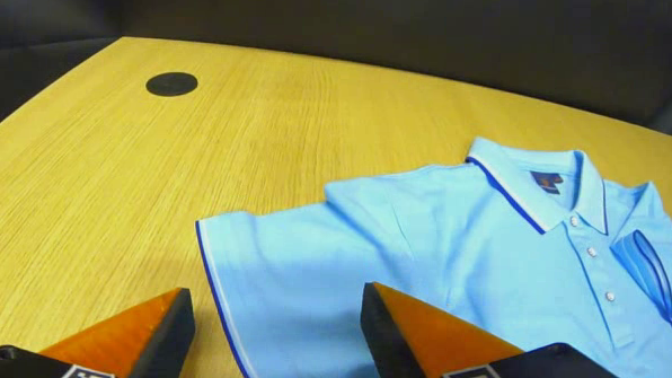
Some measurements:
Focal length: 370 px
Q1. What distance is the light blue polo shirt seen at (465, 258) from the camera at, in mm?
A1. around 226mm

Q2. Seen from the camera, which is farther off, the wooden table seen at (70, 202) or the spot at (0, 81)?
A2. the spot at (0, 81)

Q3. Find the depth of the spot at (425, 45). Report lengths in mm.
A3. around 415mm

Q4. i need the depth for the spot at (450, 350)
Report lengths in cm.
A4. around 10.4cm

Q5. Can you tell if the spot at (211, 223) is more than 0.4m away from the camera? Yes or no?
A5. no

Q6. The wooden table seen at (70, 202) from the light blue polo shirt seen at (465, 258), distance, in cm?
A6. around 25.9cm

